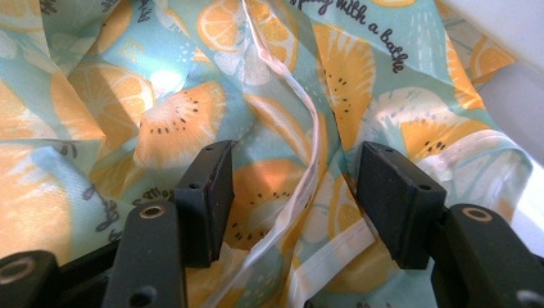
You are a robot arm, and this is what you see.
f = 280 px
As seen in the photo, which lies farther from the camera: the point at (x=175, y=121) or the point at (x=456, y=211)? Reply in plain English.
Of the point at (x=175, y=121) and the point at (x=456, y=211), the more remote from the camera is the point at (x=175, y=121).
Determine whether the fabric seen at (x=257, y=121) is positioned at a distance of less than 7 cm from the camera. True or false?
False.
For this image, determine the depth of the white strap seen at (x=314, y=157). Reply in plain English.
The camera sees the white strap seen at (x=314, y=157) at a depth of 9.1 cm.
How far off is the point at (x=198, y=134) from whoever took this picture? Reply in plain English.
The point at (x=198, y=134) appears at a camera distance of 9.6 cm.
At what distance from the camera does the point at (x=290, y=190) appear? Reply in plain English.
As far as I can tell, the point at (x=290, y=190) is 9.4 cm from the camera.
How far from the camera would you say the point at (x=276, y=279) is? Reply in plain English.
The camera's distance to the point at (x=276, y=279) comes out to 8.3 cm.
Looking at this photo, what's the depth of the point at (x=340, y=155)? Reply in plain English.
Measured from the camera, the point at (x=340, y=155) is 10.1 cm away.
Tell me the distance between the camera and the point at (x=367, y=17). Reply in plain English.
In this image, the depth of the point at (x=367, y=17) is roughly 11.0 cm.
